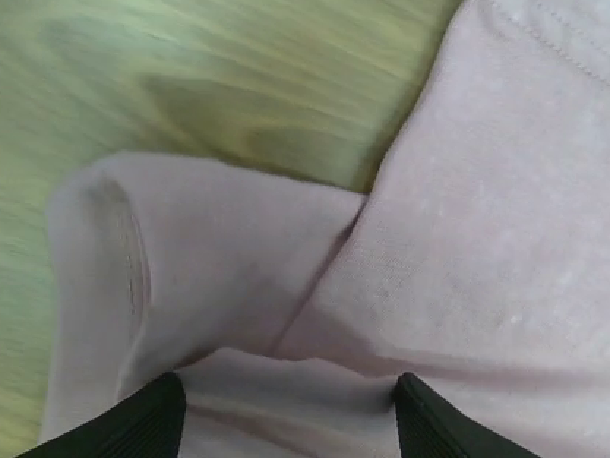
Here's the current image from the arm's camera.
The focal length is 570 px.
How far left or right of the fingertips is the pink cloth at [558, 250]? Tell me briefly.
Probably 77 mm to the right.
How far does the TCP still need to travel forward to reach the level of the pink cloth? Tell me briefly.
Around 35 mm forward.
